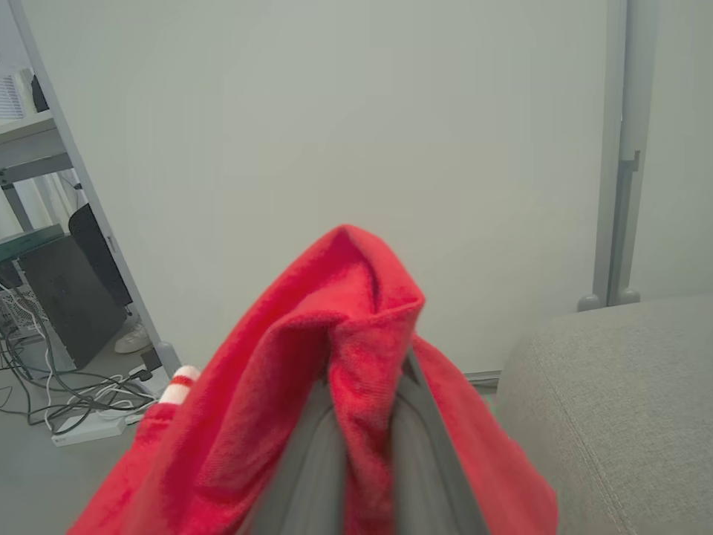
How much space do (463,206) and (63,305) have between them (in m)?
1.436

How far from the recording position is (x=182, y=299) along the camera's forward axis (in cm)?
80.6

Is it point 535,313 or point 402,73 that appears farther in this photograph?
point 535,313

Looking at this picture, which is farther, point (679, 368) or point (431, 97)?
point (431, 97)

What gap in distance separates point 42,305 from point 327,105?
1231 millimetres

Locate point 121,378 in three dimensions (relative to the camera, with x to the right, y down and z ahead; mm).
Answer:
(-794, 375, 1245)

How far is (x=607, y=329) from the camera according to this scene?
401 mm

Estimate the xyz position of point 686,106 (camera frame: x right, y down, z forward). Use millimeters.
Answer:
(545, -266, 581)

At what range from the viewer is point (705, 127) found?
1.925ft

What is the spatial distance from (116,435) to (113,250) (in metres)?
0.518

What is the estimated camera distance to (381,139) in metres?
0.647

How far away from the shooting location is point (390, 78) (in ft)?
1.998

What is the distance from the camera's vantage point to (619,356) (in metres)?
0.351

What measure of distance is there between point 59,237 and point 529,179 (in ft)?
5.230

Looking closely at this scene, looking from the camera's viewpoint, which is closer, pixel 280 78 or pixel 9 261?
pixel 280 78

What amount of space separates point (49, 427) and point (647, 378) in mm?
1368

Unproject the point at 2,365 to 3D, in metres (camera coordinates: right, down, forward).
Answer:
(-1.428, 0.397, 1.461)

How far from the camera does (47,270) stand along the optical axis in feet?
4.209

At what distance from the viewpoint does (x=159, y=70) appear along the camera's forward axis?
2.080 ft

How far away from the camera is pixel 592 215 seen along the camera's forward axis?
2.157ft

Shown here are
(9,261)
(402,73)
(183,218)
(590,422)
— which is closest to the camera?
(590,422)

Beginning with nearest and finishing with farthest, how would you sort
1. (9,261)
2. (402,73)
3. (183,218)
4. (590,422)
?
(590,422), (402,73), (183,218), (9,261)

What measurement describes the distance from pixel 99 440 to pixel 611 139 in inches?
52.09
